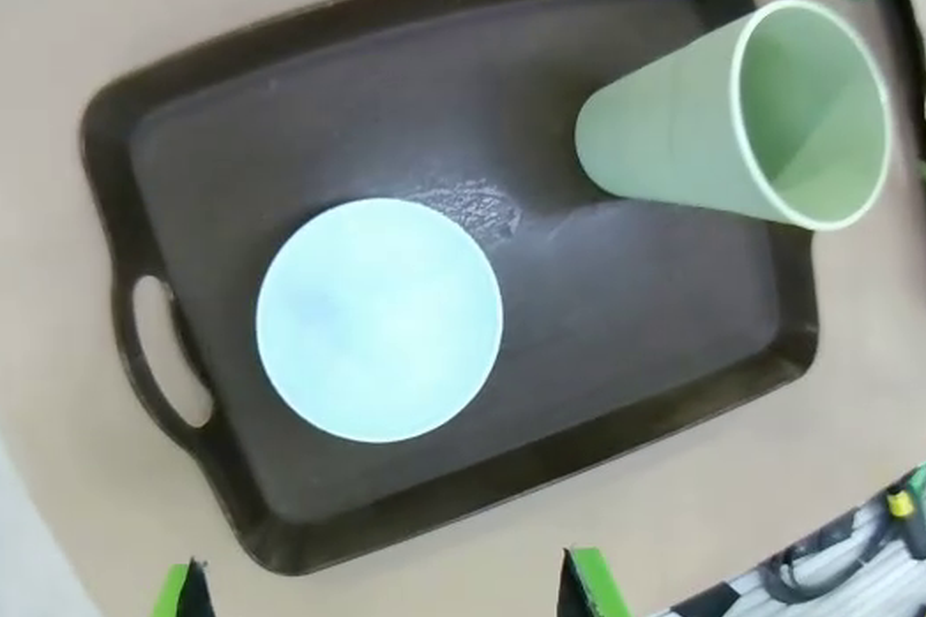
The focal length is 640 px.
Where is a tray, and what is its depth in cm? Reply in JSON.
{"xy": [656, 326], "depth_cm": 37.7}
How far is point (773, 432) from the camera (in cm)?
42.5
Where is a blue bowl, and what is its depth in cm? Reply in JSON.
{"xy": [380, 319], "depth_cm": 29.5}
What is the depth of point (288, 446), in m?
0.357
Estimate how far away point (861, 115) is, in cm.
20.4
